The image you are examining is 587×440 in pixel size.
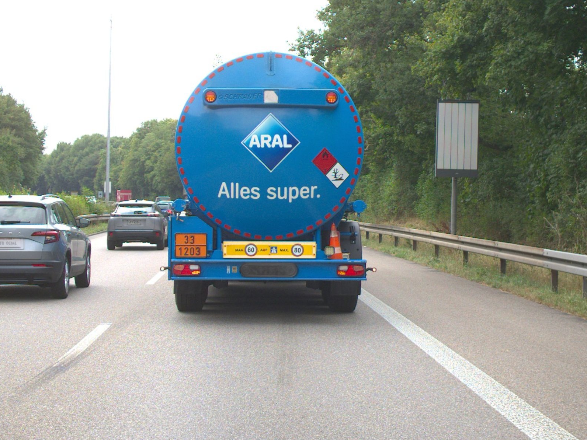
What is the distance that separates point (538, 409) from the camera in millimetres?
9209

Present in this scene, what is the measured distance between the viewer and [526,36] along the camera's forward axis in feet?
72.7

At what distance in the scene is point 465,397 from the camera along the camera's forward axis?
9.84m

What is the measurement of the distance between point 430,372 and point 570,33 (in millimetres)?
14337

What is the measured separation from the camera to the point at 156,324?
15.3 meters

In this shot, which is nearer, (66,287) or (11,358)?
(11,358)

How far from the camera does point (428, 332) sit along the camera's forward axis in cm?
1464

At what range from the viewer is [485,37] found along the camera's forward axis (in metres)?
26.5

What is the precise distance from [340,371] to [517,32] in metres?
12.5

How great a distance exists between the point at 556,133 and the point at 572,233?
477cm

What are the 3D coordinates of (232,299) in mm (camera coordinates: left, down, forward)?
(940, 1229, 19558)

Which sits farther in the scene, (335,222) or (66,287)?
(66,287)

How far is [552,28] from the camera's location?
74.1 ft

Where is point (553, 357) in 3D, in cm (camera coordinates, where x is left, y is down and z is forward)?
(-253, 133, 1236)

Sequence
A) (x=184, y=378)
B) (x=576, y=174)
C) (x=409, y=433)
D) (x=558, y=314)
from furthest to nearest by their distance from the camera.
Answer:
(x=576, y=174) > (x=558, y=314) > (x=184, y=378) > (x=409, y=433)

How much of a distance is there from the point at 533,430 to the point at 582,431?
1.02ft

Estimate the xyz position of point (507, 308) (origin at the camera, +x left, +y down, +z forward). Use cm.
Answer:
(-307, 127, 1822)

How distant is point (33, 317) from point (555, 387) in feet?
27.1

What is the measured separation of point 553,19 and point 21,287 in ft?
35.6

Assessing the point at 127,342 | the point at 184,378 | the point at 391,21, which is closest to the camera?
the point at 184,378

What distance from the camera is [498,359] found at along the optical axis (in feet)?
39.8

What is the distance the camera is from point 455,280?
981 inches

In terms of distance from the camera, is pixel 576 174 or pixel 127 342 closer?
pixel 127 342
